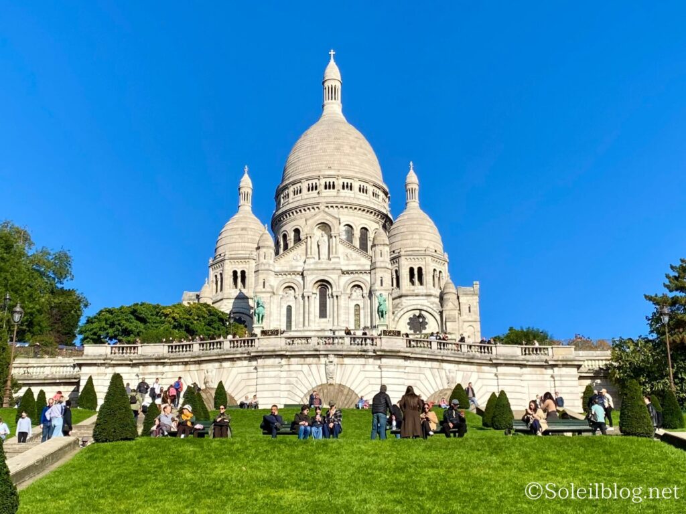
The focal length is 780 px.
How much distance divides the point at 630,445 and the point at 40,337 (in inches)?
1786

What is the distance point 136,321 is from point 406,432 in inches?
1943

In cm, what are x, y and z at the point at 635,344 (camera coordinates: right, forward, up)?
(1400, 3750, -419)

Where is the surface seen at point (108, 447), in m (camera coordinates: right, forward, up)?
(-5.41, 18.09, -4.40)

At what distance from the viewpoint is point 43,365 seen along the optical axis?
37.7 metres

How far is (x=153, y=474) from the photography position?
52.2 ft

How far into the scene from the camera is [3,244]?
52.7 meters

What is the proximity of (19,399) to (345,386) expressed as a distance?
45.6 feet

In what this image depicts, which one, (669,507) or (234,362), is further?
(234,362)

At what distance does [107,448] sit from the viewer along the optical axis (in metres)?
18.0

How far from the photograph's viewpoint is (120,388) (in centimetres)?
1939

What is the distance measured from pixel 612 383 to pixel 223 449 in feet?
81.1

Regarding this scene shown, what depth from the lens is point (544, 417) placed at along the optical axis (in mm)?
21297

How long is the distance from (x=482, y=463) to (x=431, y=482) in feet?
5.84

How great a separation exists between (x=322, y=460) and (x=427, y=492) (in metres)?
3.00

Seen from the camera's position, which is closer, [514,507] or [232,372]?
[514,507]

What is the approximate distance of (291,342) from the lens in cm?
3425

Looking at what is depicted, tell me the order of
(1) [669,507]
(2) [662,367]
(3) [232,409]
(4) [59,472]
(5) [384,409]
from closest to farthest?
(1) [669,507]
(4) [59,472]
(5) [384,409]
(3) [232,409]
(2) [662,367]

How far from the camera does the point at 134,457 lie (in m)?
17.3

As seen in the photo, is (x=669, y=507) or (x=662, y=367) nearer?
(x=669, y=507)

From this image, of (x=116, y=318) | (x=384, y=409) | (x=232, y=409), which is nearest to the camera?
(x=384, y=409)

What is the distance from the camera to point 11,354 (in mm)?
30578

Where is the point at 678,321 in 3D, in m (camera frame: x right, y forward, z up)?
(15.79, 36.81, -3.04)
